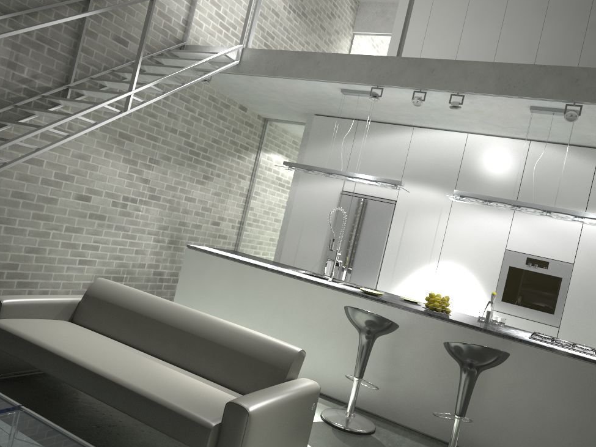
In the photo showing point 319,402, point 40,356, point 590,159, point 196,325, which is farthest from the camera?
point 590,159

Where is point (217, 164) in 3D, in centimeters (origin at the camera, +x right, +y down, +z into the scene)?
(-115, -84, 776)

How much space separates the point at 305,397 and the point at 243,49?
4394 millimetres

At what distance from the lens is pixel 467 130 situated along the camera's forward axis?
21.0ft

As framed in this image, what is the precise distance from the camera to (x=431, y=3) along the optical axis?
9.09 m

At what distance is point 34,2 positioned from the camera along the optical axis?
4947 millimetres

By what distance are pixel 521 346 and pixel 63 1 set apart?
509 cm

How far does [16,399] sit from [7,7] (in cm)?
339

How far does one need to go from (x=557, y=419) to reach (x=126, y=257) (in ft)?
15.9

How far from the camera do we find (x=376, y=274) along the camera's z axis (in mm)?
6727

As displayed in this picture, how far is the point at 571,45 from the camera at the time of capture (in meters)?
8.02

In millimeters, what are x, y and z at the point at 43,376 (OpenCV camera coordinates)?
(-1785, 1073, 3808)

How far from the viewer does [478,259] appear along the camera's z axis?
246 inches

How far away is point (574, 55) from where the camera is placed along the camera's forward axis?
7.99 m

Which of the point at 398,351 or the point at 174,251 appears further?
the point at 174,251

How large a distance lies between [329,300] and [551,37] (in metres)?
5.92

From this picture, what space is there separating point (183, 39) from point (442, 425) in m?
5.20

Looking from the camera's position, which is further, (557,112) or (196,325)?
(557,112)

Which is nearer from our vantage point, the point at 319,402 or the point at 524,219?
the point at 319,402

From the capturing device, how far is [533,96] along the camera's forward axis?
474cm

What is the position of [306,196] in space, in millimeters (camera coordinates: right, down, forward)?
(116, -365, 7349)

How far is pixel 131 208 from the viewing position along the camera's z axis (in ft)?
21.3

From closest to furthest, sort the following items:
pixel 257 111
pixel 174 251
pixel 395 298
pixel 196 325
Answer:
pixel 196 325 < pixel 395 298 < pixel 174 251 < pixel 257 111
